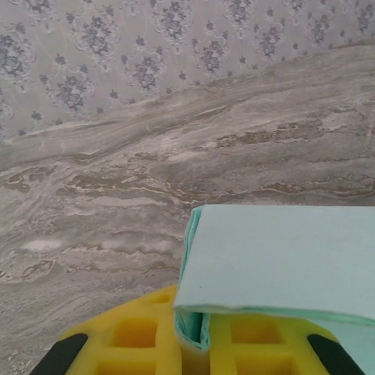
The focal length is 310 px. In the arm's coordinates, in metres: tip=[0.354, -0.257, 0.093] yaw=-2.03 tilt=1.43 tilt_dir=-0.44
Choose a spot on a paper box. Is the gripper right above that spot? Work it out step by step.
Paper box: at (305, 258)
Spot straight below the gripper: (196, 303)
Error right in the image ≈ 0.026 m
Error up in the image ≈ -0.015 m, ignoring height (the point only appears above the landing spot because of the viewpoint)
Image right, in the arm's axes = (cos(yaw), sin(yaw)) = (cos(-2.03), sin(-2.03)) = (-0.443, -0.896)
Image up, in the arm's axes = (-sin(yaw), cos(yaw)) = (0.896, -0.443)
Move = error right * image right + error up * image up = 0.026 * (-0.443, -0.896) + (-0.015) * (0.896, -0.443) = (-0.025, -0.017) m
Goal = tip + move = (0.354, -0.257) + (-0.025, -0.017) = (0.329, -0.274) m
Distance to move = sqrt((-0.025)^2 + (-0.017)^2) = 0.030 m
Lined up (within 0.02 m)? 0.030 >= 0.02, so no
